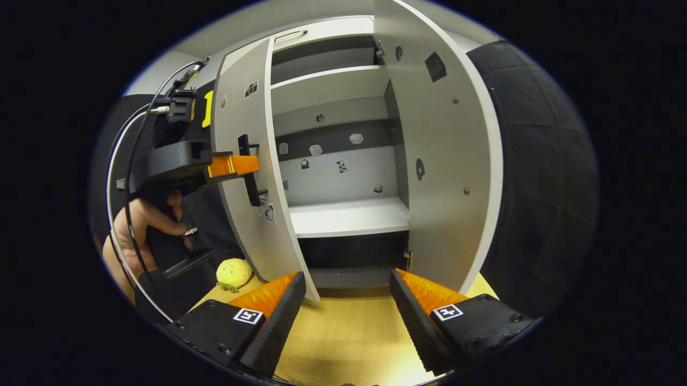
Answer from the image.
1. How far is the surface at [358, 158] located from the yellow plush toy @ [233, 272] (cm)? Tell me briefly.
It's about 68.0 centimeters.
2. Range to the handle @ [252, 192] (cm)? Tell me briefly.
27.1 centimeters, roughly.
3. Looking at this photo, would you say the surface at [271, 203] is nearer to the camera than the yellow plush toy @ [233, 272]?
Yes
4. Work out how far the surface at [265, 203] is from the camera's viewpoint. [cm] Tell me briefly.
Looks like 29.4 centimeters.
